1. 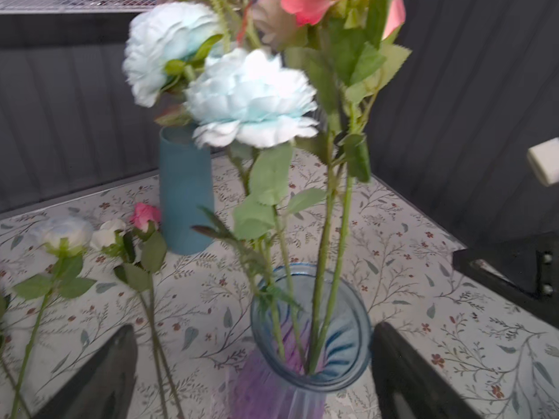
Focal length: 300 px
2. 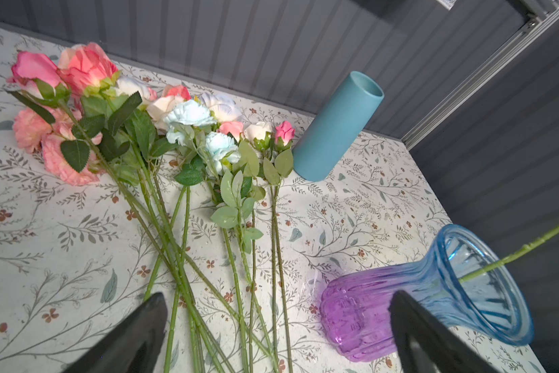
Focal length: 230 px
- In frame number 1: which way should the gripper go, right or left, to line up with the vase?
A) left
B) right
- A
